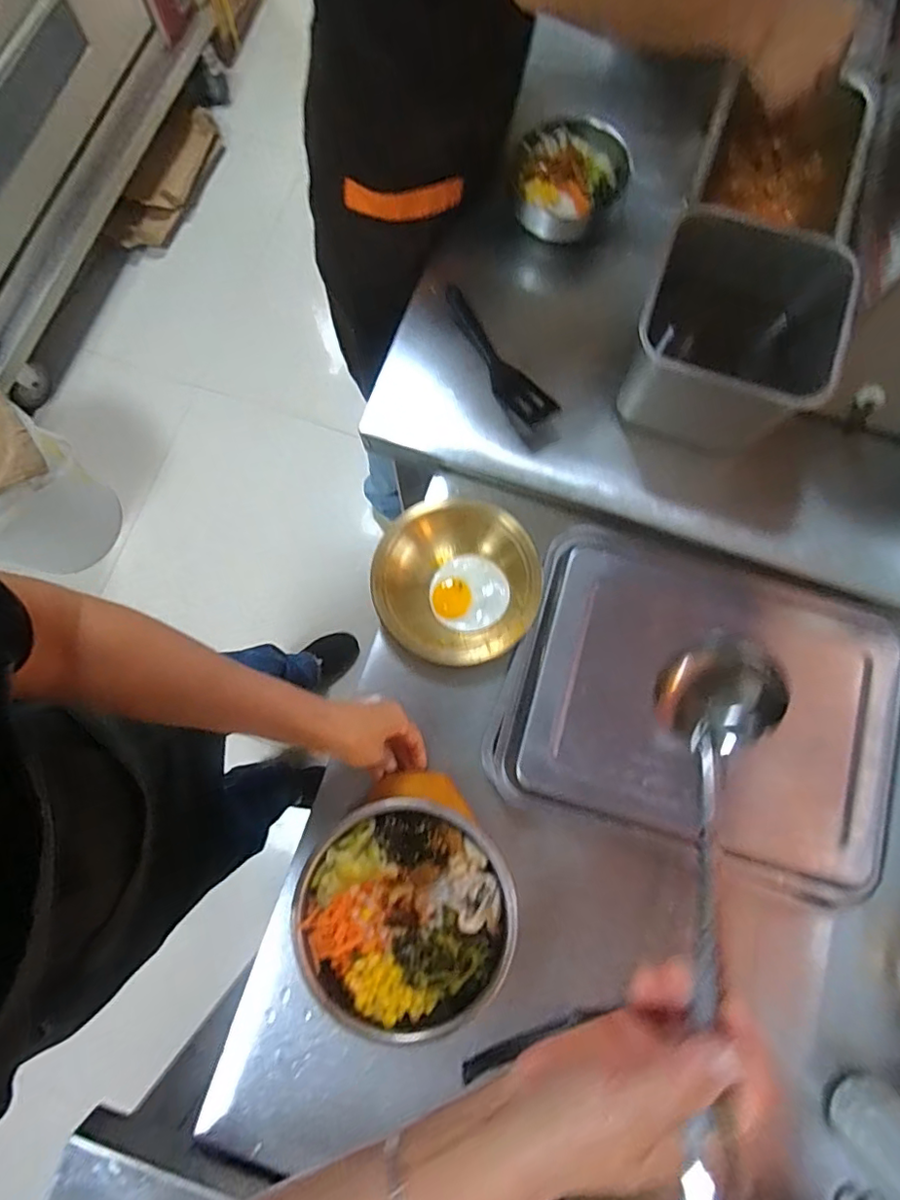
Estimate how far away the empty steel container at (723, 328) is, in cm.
56.4
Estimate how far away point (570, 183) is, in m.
0.602
